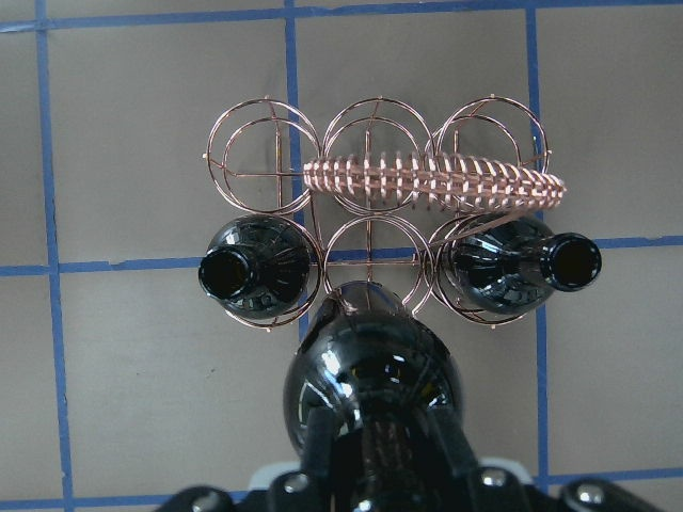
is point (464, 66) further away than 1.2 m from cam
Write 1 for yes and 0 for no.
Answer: 0
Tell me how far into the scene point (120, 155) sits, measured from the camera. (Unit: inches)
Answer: 19
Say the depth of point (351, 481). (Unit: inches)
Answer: 5
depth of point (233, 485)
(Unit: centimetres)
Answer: 50
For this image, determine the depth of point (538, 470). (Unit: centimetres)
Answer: 51
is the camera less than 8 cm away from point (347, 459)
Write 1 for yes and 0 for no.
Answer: 0
